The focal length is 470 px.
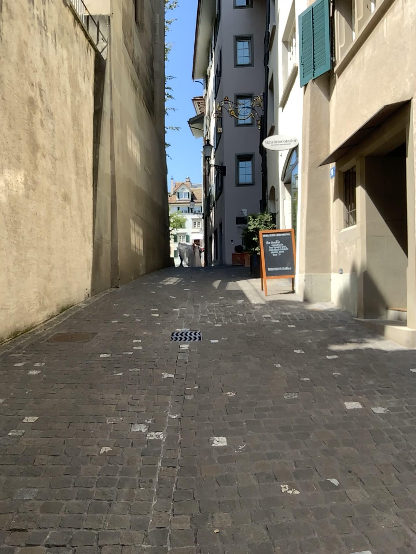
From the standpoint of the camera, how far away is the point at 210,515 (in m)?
2.15

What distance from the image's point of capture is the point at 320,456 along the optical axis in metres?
2.61

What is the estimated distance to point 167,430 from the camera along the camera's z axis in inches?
118

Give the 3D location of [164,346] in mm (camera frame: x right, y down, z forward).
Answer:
(-463, 743, 4883)

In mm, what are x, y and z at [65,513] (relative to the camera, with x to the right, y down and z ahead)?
(-663, 1096, 2150)

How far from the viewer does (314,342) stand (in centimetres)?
489

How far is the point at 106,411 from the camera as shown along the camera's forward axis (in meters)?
3.26

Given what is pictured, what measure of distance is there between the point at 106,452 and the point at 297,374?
1.85 metres

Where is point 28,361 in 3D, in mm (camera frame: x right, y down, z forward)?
(-1675, 798, 4324)

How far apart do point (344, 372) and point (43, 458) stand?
8.10ft

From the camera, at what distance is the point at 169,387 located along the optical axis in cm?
375

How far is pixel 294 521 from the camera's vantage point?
208cm

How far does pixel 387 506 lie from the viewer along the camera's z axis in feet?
7.09

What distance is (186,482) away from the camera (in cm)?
241

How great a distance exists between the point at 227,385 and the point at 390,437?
53.2 inches

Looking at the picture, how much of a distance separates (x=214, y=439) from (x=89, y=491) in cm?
84
